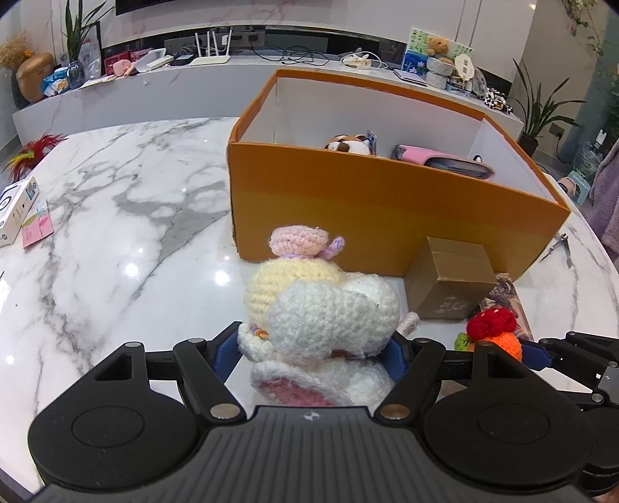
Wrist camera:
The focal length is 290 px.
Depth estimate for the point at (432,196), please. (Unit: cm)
18.8 centimeters
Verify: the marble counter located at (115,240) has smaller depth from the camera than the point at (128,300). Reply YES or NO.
NO
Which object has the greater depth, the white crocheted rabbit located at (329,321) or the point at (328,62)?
the point at (328,62)
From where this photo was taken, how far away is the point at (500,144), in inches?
11.5 inches
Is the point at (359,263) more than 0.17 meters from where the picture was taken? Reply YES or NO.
YES
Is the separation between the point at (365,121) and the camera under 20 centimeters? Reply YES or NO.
NO
